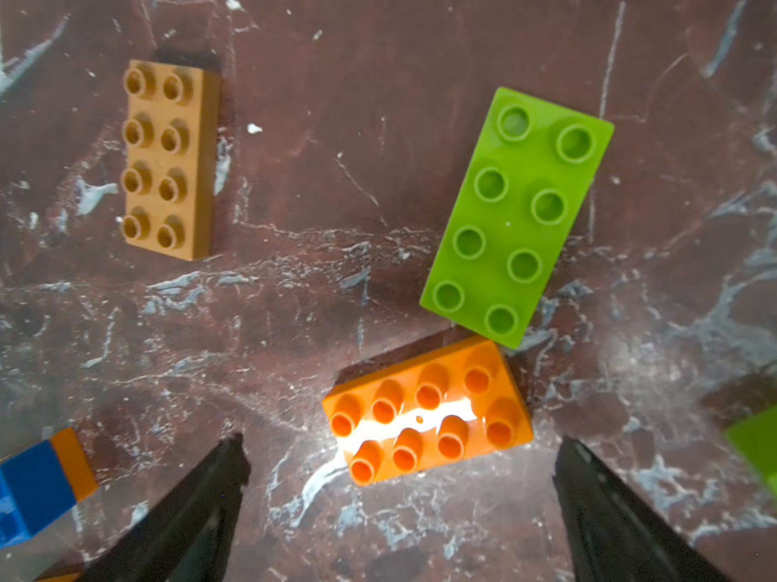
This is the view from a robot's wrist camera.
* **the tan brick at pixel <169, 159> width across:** 1.4 inches.
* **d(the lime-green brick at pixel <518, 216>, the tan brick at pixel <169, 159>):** 4.8 inches.
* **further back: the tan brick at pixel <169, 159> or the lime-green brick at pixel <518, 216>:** The tan brick.
